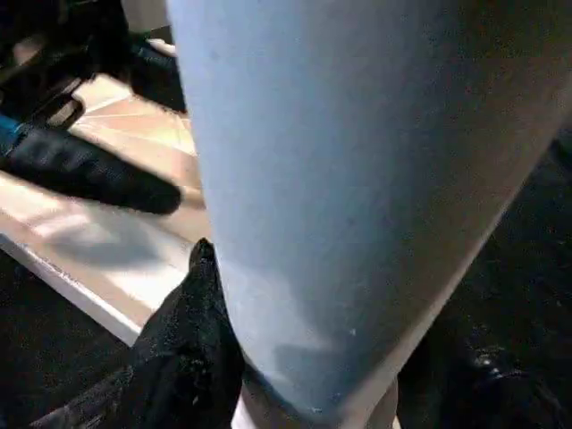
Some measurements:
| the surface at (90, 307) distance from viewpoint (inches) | 8.2 |
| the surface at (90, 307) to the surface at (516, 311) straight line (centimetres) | 24.2 |
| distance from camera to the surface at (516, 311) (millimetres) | 193 |
